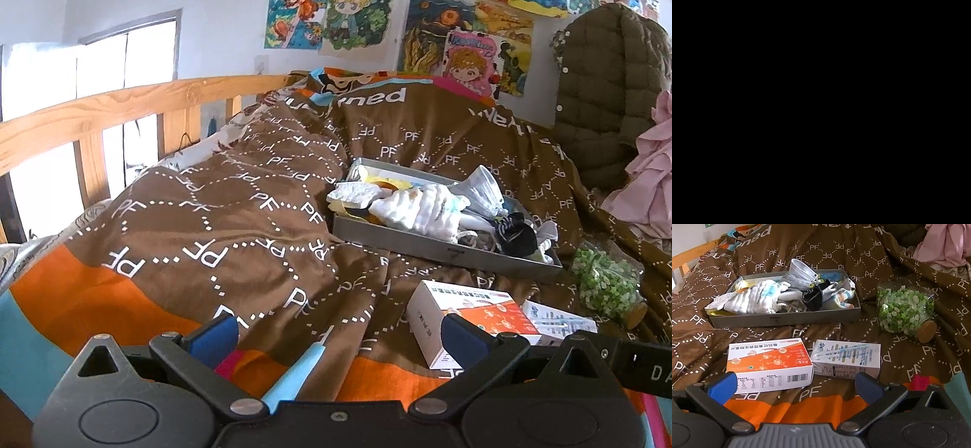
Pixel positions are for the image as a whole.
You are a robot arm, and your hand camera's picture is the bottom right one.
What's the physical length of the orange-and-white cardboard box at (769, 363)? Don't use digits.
Five inches

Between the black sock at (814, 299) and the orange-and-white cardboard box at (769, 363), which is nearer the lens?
The orange-and-white cardboard box

